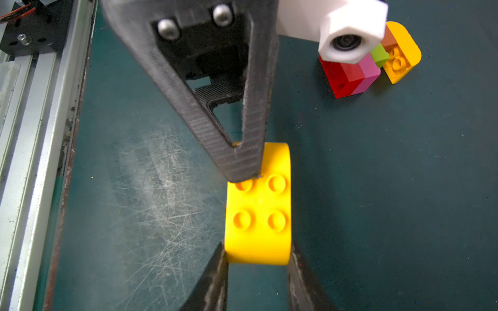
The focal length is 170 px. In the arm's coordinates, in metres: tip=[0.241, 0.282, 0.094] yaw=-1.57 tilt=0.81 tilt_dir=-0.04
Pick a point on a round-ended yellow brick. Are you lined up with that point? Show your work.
Round-ended yellow brick: pixel (258, 215)
Where the gripper would land, going straight down: (252, 252)
Offset right in the image ≈ 0.002 m
Offset up in the image ≈ 0.017 m
Image right, in the arm's axes = (cos(yaw), sin(yaw)) = (cos(-1.57), sin(-1.57)) = (0.001, -1.000)
Image up, in the arm's axes = (-sin(yaw), cos(yaw)) = (1.000, 0.001)
Move = offset right × image right + offset up × image up = 0.002 × (0.001, -1.000) + 0.017 × (1.000, 0.001) = (0.017, -0.002) m
Goal = tip + move = (0.241, 0.282) + (0.017, -0.002) = (0.258, 0.280) m
Length of the move = √(0.017² + (-0.002)²) = 0.017 m
Lined up (within 0.02 m)? 0.017 < 0.02, so yes
